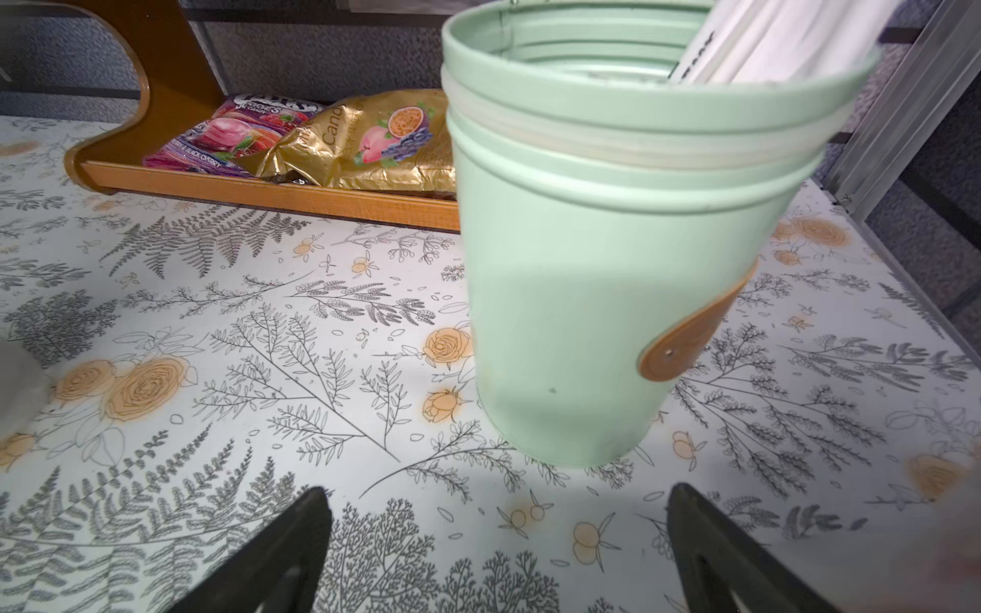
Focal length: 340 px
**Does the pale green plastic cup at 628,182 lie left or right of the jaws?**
right

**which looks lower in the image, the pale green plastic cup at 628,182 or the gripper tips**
the gripper tips

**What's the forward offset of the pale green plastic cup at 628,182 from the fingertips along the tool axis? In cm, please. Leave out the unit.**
1.4

